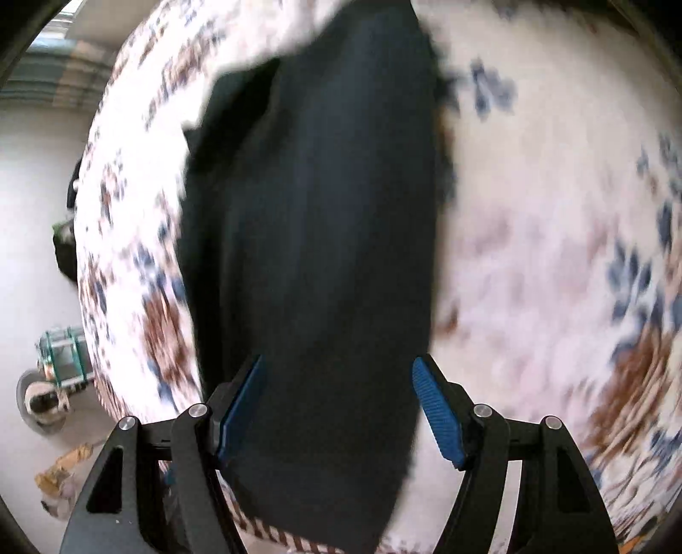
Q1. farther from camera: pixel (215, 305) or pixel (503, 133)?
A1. pixel (215, 305)

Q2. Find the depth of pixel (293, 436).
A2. 235 millimetres

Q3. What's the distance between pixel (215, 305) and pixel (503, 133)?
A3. 308 millimetres

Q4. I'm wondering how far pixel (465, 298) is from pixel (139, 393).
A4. 631 millimetres

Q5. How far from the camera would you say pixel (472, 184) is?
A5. 174 millimetres

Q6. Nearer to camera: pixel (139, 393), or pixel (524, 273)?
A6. pixel (524, 273)

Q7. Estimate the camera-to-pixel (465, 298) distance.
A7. 190 millimetres

